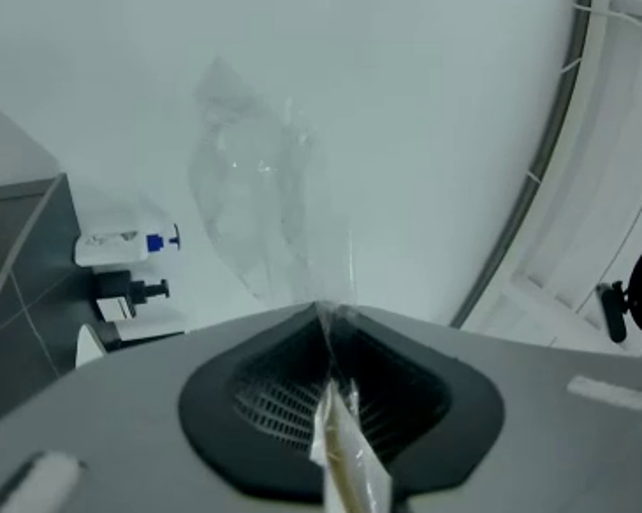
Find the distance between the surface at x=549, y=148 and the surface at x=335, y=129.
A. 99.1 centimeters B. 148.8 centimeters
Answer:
B
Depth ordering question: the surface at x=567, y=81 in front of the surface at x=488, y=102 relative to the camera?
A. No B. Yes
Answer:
A
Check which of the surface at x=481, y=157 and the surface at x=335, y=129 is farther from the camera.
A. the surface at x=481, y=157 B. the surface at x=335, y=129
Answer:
A
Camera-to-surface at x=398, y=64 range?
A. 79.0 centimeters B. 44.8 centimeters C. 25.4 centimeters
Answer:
B
